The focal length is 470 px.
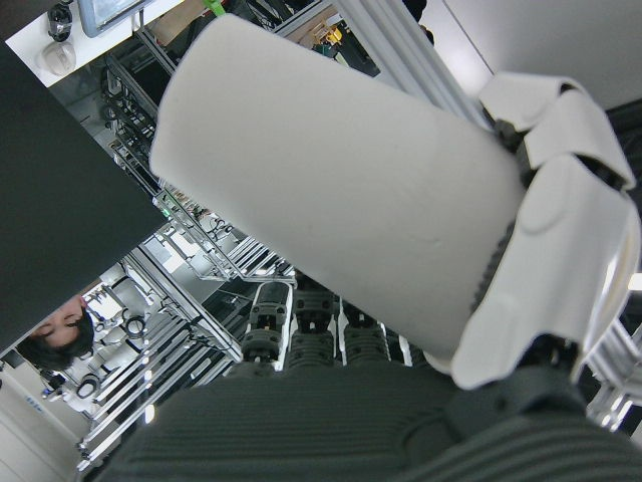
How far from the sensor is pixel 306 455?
75 mm

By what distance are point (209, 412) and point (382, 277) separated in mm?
51

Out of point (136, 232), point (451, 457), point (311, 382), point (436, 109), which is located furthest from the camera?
point (136, 232)

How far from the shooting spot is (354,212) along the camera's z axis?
11.1 cm

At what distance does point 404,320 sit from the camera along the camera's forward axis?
12.1cm

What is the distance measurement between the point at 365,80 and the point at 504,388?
0.257ft

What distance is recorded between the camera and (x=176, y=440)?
0.079 metres

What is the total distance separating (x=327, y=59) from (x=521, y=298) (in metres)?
0.076

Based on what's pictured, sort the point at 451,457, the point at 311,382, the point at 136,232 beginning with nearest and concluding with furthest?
1. the point at 451,457
2. the point at 311,382
3. the point at 136,232

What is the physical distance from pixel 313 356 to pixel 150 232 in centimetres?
46.4

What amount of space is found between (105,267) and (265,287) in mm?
418

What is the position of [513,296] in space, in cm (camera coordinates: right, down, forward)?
(3.4, 0.9, 8.2)

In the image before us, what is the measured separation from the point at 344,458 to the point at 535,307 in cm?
4.0

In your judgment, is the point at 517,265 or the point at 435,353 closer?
the point at 517,265

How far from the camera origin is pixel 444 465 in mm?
72

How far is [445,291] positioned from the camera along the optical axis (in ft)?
0.364

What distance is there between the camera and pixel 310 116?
0.373 ft

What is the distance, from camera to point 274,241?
128mm

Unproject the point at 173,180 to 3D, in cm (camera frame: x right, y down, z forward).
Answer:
(-4.4, -1.9, 13.7)

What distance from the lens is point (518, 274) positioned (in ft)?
0.272

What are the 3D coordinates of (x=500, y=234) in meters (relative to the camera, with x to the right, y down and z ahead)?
(0.040, -0.002, 0.106)

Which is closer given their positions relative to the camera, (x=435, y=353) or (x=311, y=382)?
(x=311, y=382)
